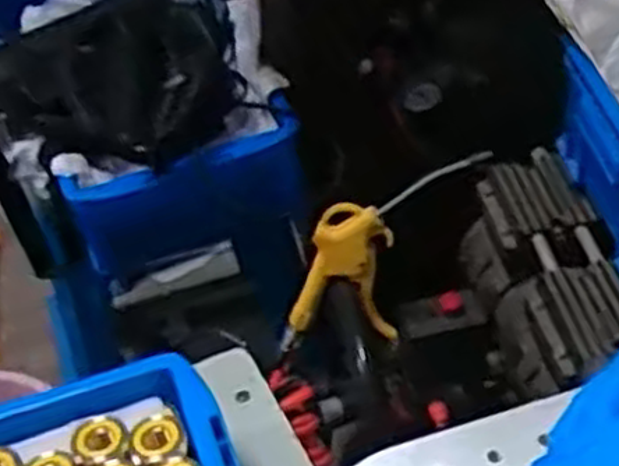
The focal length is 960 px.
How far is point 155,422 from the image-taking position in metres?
0.698

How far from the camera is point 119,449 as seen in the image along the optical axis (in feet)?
2.247

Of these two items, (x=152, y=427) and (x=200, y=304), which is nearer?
(x=152, y=427)

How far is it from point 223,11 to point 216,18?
0.044 ft

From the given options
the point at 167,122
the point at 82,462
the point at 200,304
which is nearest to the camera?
the point at 82,462

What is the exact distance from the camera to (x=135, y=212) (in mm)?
973

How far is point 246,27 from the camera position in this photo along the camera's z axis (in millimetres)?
1127

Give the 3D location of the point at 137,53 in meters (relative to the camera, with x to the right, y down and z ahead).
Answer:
(-0.173, -0.180, 0.984)

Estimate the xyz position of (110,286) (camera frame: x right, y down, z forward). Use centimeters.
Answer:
(-33.0, 9.1, 160.5)

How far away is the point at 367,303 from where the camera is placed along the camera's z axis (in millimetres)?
852

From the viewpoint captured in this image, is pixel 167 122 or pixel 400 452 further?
pixel 167 122

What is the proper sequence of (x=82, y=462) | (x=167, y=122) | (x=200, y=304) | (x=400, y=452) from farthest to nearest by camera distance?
(x=200, y=304) > (x=167, y=122) > (x=82, y=462) > (x=400, y=452)

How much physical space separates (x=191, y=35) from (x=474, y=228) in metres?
0.343

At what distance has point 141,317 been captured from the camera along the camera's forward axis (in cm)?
163.0

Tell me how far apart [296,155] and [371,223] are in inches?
7.79

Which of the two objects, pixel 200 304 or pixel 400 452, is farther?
pixel 200 304

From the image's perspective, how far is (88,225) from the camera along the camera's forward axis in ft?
3.211

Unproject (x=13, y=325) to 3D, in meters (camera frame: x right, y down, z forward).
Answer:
(-0.533, 0.169, 1.742)

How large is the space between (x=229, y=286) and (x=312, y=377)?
72.4 cm

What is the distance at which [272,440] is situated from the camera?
32.96 inches

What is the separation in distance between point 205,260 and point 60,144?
2.306 feet

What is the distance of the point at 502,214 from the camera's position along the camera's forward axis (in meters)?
0.946

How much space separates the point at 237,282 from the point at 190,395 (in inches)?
35.19
